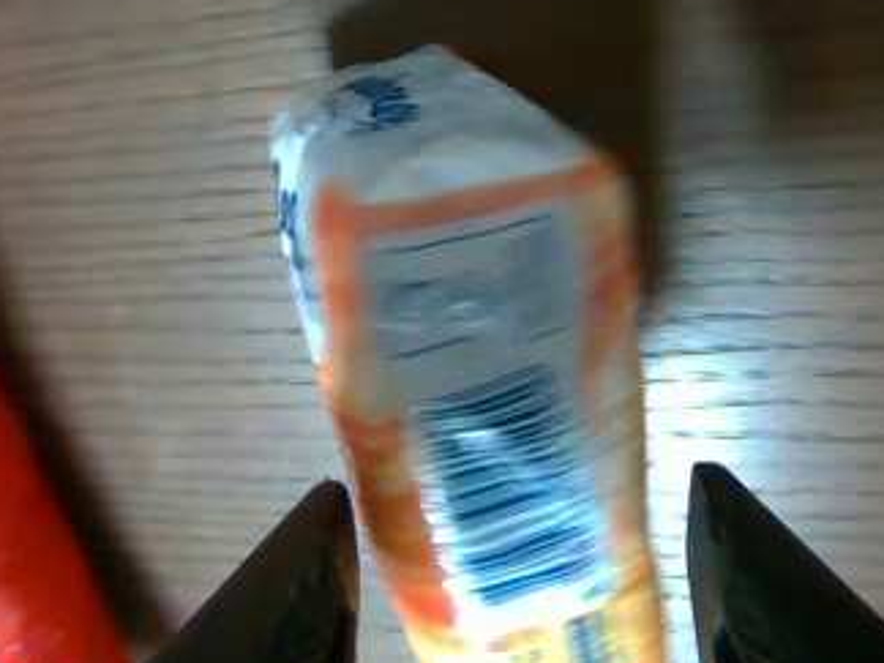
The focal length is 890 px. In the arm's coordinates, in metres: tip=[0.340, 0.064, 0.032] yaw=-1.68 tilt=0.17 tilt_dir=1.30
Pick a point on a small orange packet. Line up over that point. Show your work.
Small orange packet: at (467, 366)
Where the gripper would land: (497, 550)
Offset right in the picture ≈ -0.002 m
Offset up in the picture ≈ 0.024 m
Picture right, in the arm's axes = (cos(yaw), sin(yaw)) = (cos(-1.68), sin(-1.68)) = (-0.109, -0.994)
Picture up, in the arm's axes = (-sin(yaw), cos(yaw)) = (0.994, -0.109)
Move = offset right · picture right + offset up · picture up = -0.002 · (-0.109, -0.994) + 0.024 · (0.994, -0.109) = (0.024, -0.001) m
Goal = tip + move = (0.340, 0.064) + (0.024, -0.001) = (0.364, 0.063) m
Length of the move = √(0.024² + (-0.001)²) = 0.024 m
Lined up before moving (within 0.02 m)? 0.024 ≥ 0.02, so no
